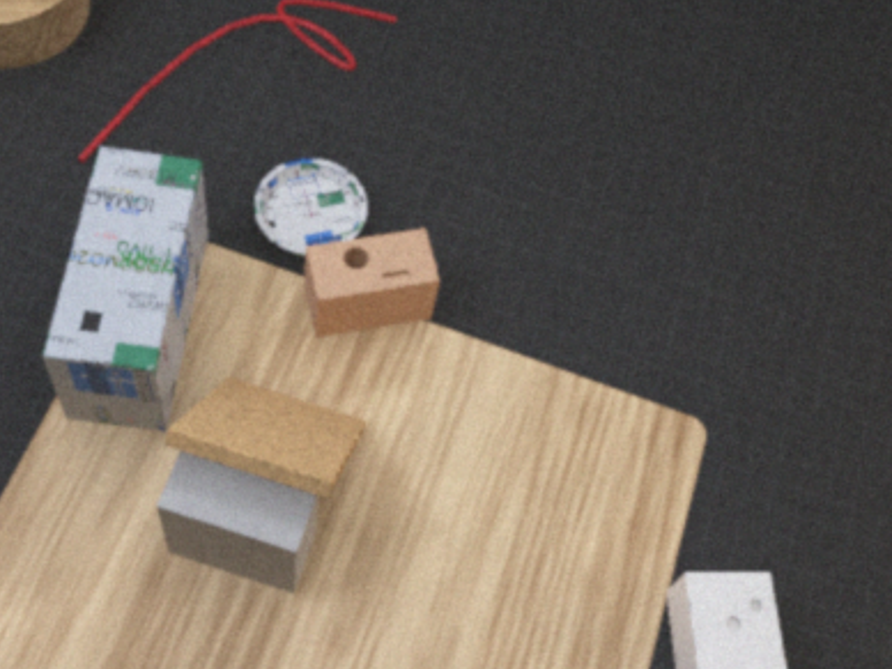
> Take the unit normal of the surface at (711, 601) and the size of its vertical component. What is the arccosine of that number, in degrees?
0 deg
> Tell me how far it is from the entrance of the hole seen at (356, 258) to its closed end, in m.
0.019 metres
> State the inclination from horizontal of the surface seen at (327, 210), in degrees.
0 deg
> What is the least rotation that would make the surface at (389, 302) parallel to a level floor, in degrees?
90 deg
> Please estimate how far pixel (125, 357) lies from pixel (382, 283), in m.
0.171 metres
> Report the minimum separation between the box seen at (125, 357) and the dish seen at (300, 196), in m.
0.034 metres
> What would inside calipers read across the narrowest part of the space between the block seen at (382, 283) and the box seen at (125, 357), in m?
0.070 metres
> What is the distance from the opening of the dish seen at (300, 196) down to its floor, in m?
0.009 metres
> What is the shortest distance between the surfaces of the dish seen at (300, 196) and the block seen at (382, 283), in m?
0.016 metres
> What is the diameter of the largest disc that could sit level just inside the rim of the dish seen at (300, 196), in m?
0.070 metres
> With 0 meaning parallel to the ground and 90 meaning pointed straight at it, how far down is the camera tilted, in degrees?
63 deg
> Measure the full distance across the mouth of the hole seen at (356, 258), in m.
0.017 metres
